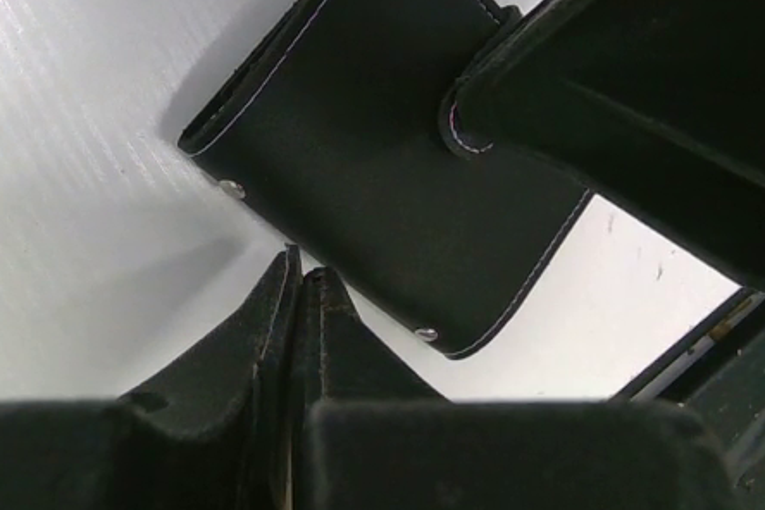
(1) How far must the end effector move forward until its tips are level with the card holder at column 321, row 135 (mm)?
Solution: About 32 mm along the axis.
